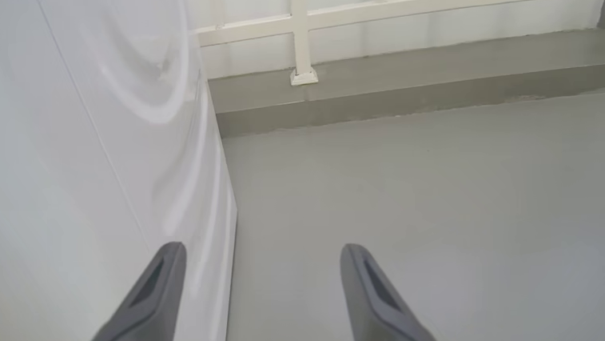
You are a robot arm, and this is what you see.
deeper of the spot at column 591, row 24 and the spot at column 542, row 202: the spot at column 591, row 24
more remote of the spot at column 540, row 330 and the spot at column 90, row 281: the spot at column 540, row 330
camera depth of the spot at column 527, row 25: 126 centimeters
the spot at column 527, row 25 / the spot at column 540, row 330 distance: 101 centimeters
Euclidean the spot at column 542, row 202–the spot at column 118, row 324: 82 centimeters
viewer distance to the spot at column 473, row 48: 126 centimeters
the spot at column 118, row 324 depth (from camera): 7 centimeters
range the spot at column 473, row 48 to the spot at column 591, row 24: 34 centimeters
